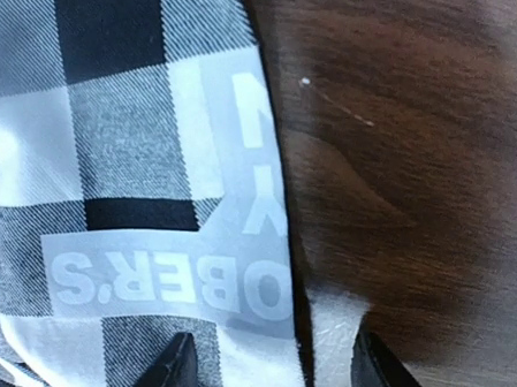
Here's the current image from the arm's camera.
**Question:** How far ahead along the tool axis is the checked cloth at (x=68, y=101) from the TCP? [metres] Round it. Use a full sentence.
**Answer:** In the gripper's forward direction, the gap from the tips to the checked cloth at (x=68, y=101) measures 0.03 metres.

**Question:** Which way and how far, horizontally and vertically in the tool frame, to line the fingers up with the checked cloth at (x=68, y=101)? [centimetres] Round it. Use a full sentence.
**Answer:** To center the checked cloth at (x=68, y=101) on the tool axis, the gripper moves 6 centimetres to the left and 6 centimetres up.

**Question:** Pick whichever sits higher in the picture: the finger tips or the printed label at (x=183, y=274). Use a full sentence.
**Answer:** The printed label at (x=183, y=274) is higher in the picture.

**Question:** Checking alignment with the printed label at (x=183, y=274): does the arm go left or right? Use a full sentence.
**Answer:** Compared with the jaws, the printed label at (x=183, y=274) is off to the left.

